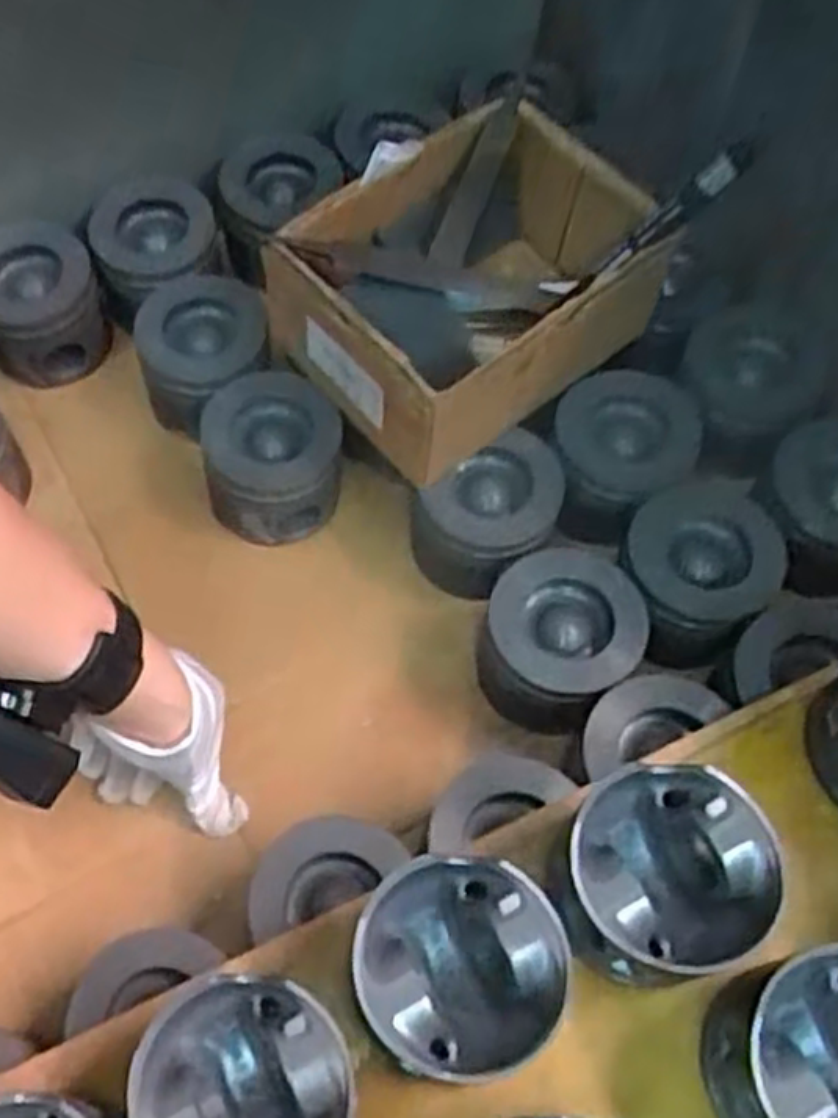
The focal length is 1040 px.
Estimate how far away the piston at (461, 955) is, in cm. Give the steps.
Endpoints: (461, 855), (461, 1085)
Real size: about 10.3 cm
Size in the image = 1085 - 855 = 230 px
Depth = focal length * real size / size in the image = 1040 * 10.3 / 230 = 46.6 cm
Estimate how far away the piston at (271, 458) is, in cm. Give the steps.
Endpoints: (271, 370), (271, 546)
Real size: about 11.7 cm
Size in the image = 546 - 370 = 176 px
Depth = focal length * real size / size in the image = 1040 * 11.7 / 176 = 69.1 cm
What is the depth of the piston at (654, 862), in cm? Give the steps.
Endpoints: (551, 890), (784, 890)
Real size: about 10.8 cm
Size in the image = 784 - 551 = 233 px
Depth = focal length * real size / size in the image = 1040 * 10.8 / 233 = 48.2 cm
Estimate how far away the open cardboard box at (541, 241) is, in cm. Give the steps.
Endpoints: (314, 383), (621, 172)
Real size: about 23.1 cm
Size in the image = sqrt((621 - 314)^2 + (383 - 172)^2) = 373 px
Depth = focal length * real size / size in the image = 1040 * 23.1 / 373 = 64.4 cm
